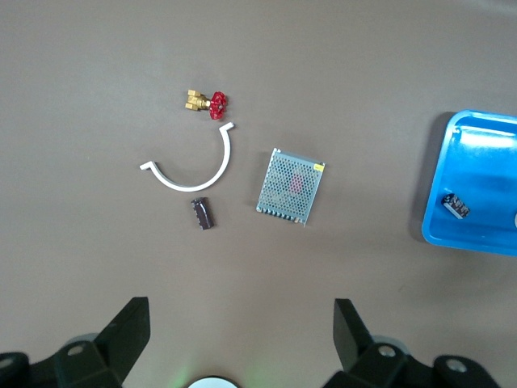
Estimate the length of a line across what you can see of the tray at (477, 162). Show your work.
Physical size ≈ 26.4 cm
Edge pixels: (468, 249), (486, 112)
Size in pixels = √((486 - 468)² + (249 - 112)²) = 138 px
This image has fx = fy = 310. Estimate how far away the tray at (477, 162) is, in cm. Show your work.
Depth = focal length · physical size / size in pixels = 310 · 26.4 / 138 = 59.3 cm
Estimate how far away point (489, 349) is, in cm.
69.2
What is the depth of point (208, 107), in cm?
59.6
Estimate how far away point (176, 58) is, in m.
0.591
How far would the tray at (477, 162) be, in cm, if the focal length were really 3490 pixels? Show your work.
Depth = focal length · physical size / size in pixels = 3490 · 26.4 / 138 = 667.7 cm
